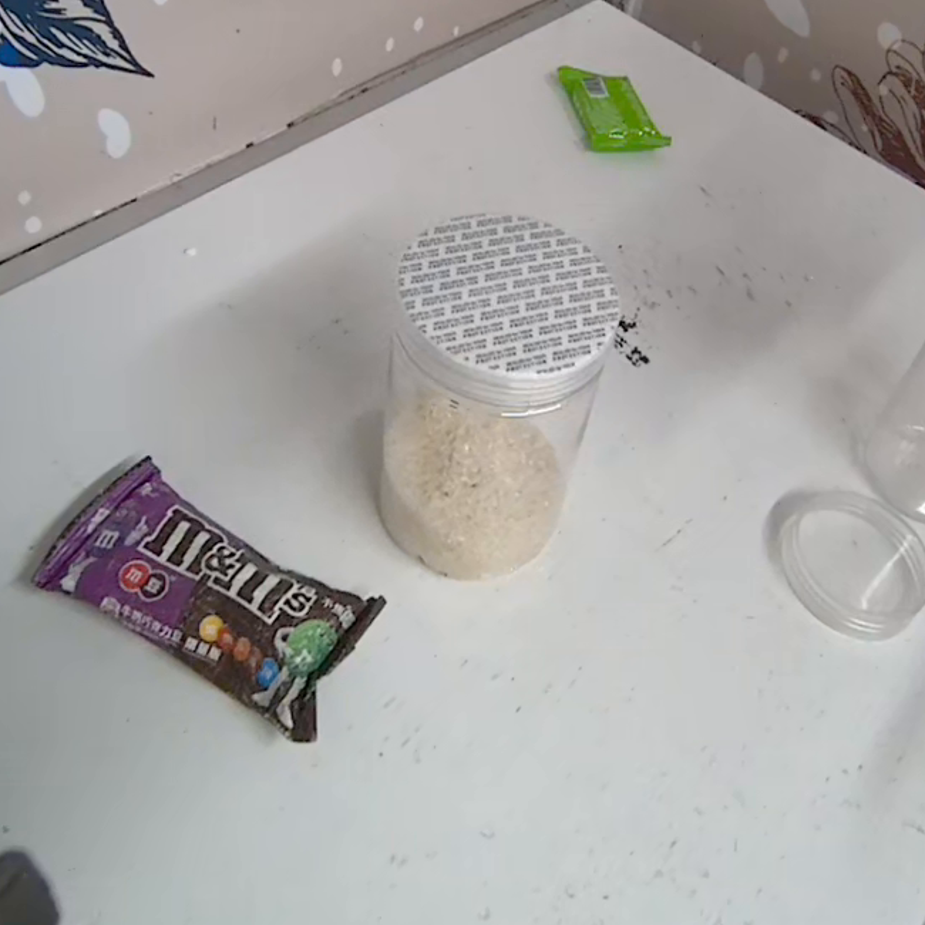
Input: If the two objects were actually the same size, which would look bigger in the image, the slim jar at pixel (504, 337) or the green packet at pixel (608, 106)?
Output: the slim jar
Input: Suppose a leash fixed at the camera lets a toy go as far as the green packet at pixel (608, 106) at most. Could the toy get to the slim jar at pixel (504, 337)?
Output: yes
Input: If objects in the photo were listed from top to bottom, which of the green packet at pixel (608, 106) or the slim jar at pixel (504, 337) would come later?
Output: the slim jar
